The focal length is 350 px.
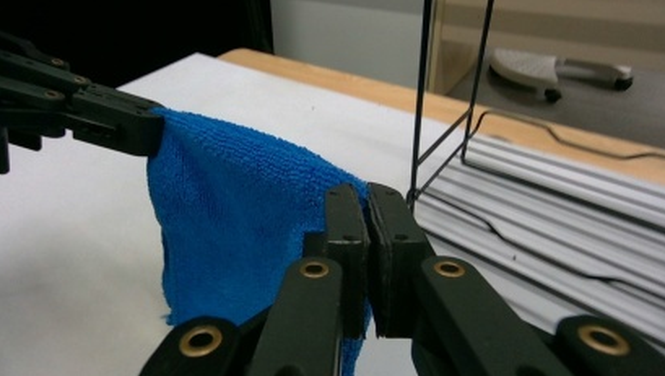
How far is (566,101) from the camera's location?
159.5cm

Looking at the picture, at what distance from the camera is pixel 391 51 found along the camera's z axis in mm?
1520

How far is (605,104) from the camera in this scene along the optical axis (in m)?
1.545

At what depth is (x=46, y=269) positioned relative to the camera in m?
0.301

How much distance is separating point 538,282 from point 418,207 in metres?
0.110

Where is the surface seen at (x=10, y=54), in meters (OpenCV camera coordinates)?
(-0.163, -0.067, 0.175)

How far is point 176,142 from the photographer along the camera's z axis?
0.172m

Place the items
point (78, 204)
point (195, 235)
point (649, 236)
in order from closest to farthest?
point (195, 235) → point (649, 236) → point (78, 204)

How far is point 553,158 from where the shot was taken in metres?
0.362

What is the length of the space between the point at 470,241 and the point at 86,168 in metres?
0.429

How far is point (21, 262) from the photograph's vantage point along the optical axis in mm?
309

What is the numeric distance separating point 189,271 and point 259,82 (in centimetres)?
42.5

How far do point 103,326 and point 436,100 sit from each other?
465 millimetres

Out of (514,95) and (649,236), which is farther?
(514,95)

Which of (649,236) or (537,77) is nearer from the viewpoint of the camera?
(649,236)

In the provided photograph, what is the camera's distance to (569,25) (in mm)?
1150

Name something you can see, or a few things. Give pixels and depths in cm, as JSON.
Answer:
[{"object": "blue cloth", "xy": [228, 214], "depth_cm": 16.8}]

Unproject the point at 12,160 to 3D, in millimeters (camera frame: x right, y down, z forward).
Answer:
(-406, -35, 439)
